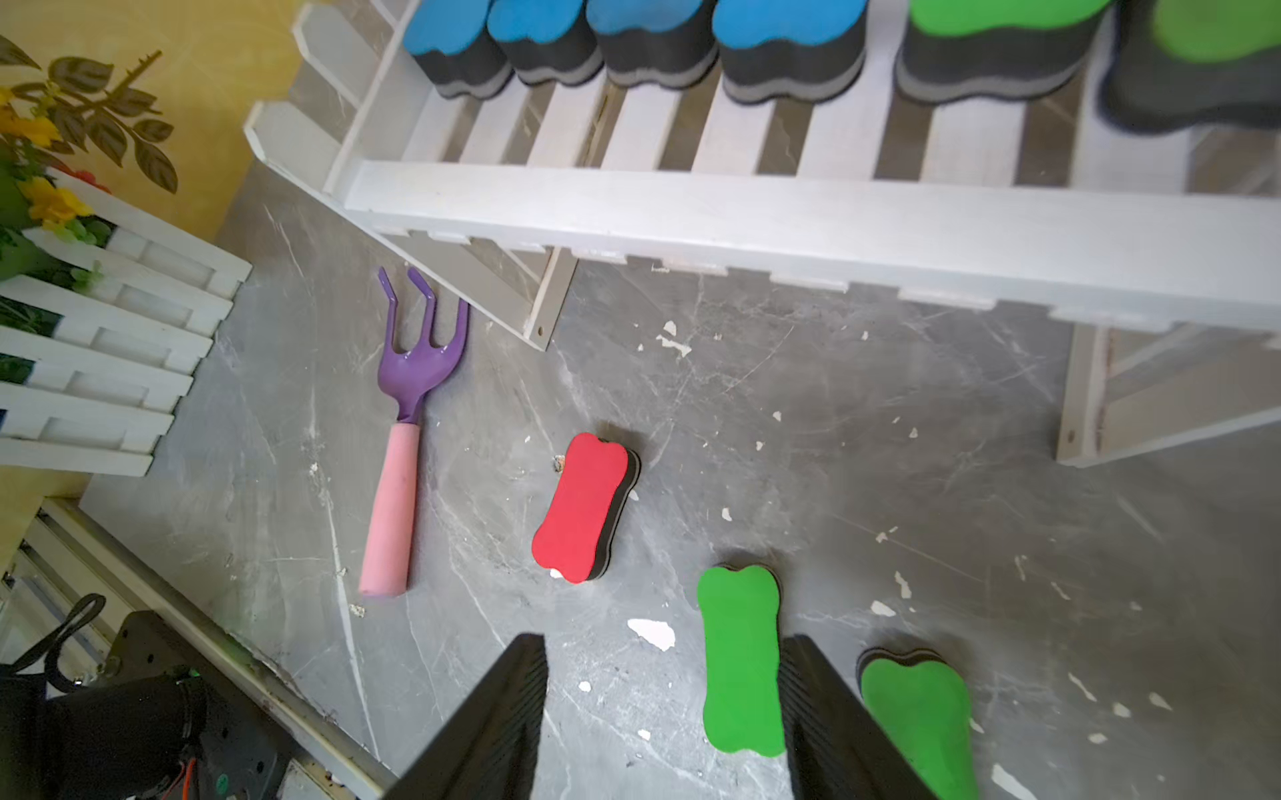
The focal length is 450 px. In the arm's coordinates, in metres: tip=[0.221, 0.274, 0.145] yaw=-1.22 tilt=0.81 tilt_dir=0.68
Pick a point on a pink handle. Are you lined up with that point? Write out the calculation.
Pink handle: at (384, 573)
Going straight down, the gripper lands at: (741, 601)
Gap right in the picture ≈ -0.214 m
Gap up in the picture ≈ 0.006 m
Picture right, in the arm's axes = (cos(yaw), sin(yaw)) = (cos(-1.22), sin(-1.22)) = (0.344, -0.939)
Picture up, in the arm's axes = (-sin(yaw), cos(yaw)) = (0.939, 0.344)
Move = gap right × picture right + gap up × picture up = -0.214 × (0.344, -0.939) + 0.006 × (0.939, 0.344) = (-0.068, 0.203) m
New position = tip + move = (0.221, 0.274) + (-0.068, 0.203) = (0.153, 0.477) m
Distance to move = √((-0.068)² + 0.203²) = 0.214 m
Lined up (within 0.02 m)? 0.214 ≥ 0.02, so no
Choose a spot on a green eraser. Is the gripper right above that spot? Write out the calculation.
Green eraser: at (736, 593)
Going straight down, the gripper lands at: (741, 601)
Gap right in the picture ≈ -0.002 m
Gap up in the picture ≈ 0.003 m
Picture right, in the arm's axes = (cos(yaw), sin(yaw)) = (cos(-1.22), sin(-1.22)) = (0.344, -0.939)
Picture up, in the arm's axes = (-sin(yaw), cos(yaw)) = (0.939, 0.344)
Move = gap right × picture right + gap up × picture up = -0.002 × (0.344, -0.939) + 0.003 × (0.939, 0.344) = (0.002, 0.003) m
New position = tip + move = (0.221, 0.274) + (0.002, 0.003) = (0.223, 0.277) m
Distance to move = √(0.002² + 0.003²) = 0.004 m
Lined up (within 0.02 m)? 0.004 < 0.02, so yes
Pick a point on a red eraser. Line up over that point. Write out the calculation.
Red eraser: at (602, 468)
Going straight down, the gripper lands at: (741, 601)
Gap right in the picture ≈ -0.071 m
Gap up in the picture ≈ 0.059 m
Picture right, in the arm's axes = (cos(yaw), sin(yaw)) = (cos(-1.22), sin(-1.22)) = (0.344, -0.939)
Picture up, in the arm's axes = (-sin(yaw), cos(yaw)) = (0.939, 0.344)
Move = gap right × picture right + gap up × picture up = -0.071 × (0.344, -0.939) + 0.059 × (0.939, 0.344) = (0.031, 0.087) m
New position = tip + move = (0.221, 0.274) + (0.031, 0.087) = (0.252, 0.361) m
Distance to move = √(0.031² + 0.087²) = 0.092 m
Lined up before the move (within 0.02 m)? 0.092 ≥ 0.02, so no
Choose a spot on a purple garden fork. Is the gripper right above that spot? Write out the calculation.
Purple garden fork: at (411, 373)
Going straight down, the gripper lands at: (741, 601)
Gap right in the picture ≈ -0.230 m
Gap up in the picture ≈ 0.131 m
Picture right, in the arm's axes = (cos(yaw), sin(yaw)) = (cos(-1.22), sin(-1.22)) = (0.344, -0.939)
Picture up, in the arm's axes = (-sin(yaw), cos(yaw)) = (0.939, 0.344)
Move = gap right × picture right + gap up × picture up = -0.230 × (0.344, -0.939) + 0.131 × (0.939, 0.344) = (0.044, 0.261) m
New position = tip + move = (0.221, 0.274) + (0.044, 0.261) = (0.265, 0.535) m
Distance to move = √(0.044² + 0.261²) = 0.265 m
Lined up (within 0.02 m)? 0.265 ≥ 0.02, so no
